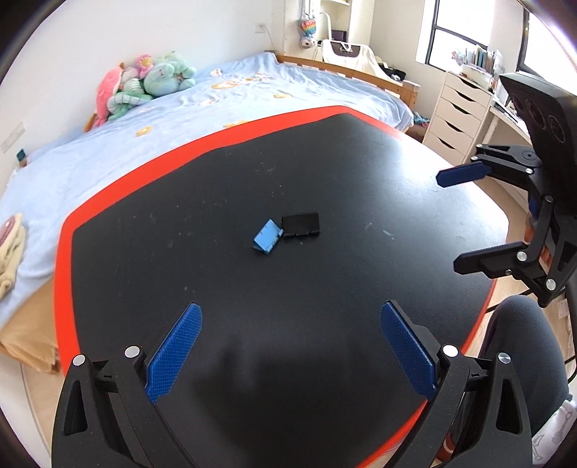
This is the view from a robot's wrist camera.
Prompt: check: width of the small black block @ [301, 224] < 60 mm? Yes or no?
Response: yes

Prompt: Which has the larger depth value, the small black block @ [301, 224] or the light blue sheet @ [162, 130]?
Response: the light blue sheet

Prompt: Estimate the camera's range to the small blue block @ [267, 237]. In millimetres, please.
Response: 226 mm

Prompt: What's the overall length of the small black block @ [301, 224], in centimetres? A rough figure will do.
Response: 4 cm

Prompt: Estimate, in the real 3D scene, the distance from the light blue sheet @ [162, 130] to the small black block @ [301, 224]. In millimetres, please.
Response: 624 mm

